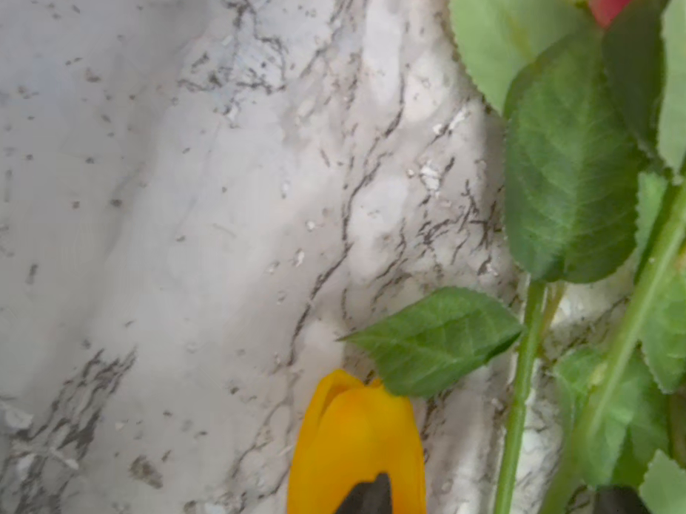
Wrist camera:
For this image, is the point at (469, 401) less than 0.31 meters away from the camera? yes
For this image, is the orange tulip at (356, 449) less than 0.2 meters away from the camera? yes
For this image, is the point at (466, 351) less than 0.07 meters away from the camera? no
For this image, is the point at (204, 423) less than 0.09 meters away from the camera? no
